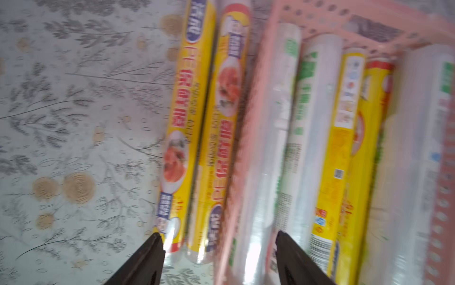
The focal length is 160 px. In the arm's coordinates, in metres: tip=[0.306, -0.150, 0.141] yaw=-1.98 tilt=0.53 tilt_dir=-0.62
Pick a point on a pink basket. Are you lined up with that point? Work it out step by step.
Pink basket: at (379, 26)
Where the gripper would land: (213, 198)
Offset right in the image ~ 0.190 m
Offset up in the image ~ 0.183 m
Image right, in the arm's axes = (cos(yaw), sin(yaw)) = (cos(-1.98), sin(-1.98)) = (-0.398, -0.917)
Image up, in the arm's axes = (-sin(yaw), cos(yaw)) = (0.917, -0.398)
Move = offset right * image right + offset up * image up = 0.190 * (-0.398, -0.917) + 0.183 * (0.917, -0.398) = (0.092, -0.247) m
Target = tip + move = (0.306, -0.150) + (0.092, -0.247) = (0.398, -0.397) m
Distance to move = sqrt(0.092**2 + (-0.247)**2) = 0.264 m
Lined up (within 0.02 m)? 0.264 >= 0.02, so no
